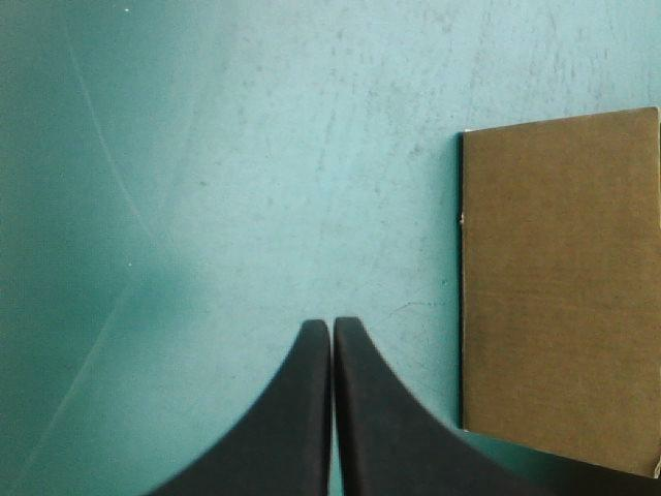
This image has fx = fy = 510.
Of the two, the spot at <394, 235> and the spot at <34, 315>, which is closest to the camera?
The spot at <34, 315>.
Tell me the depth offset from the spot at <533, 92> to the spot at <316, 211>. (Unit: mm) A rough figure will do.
-64 mm.
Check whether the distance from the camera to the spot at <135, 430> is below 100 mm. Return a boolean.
False
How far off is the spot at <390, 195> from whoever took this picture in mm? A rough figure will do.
291 mm.
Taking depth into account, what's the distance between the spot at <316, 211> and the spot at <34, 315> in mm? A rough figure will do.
138 mm.
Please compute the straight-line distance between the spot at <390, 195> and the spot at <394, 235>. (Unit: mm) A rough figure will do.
23 mm.
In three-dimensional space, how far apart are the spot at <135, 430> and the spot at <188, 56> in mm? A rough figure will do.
177 mm.
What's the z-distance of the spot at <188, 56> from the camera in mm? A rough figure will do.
248 mm.
